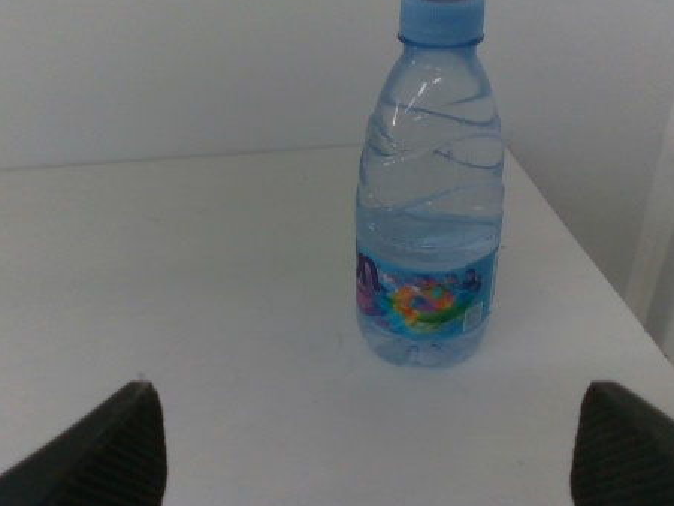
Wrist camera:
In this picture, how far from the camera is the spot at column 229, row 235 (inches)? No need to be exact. 17
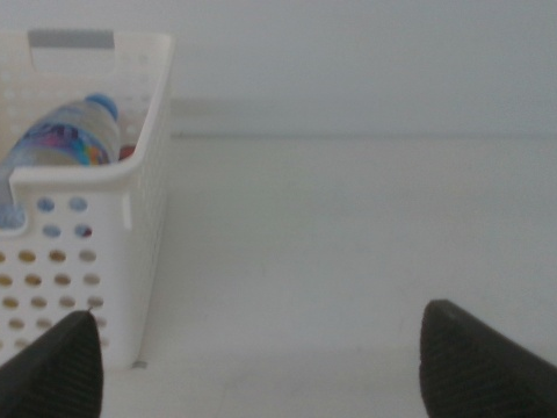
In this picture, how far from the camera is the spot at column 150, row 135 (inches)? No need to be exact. 11
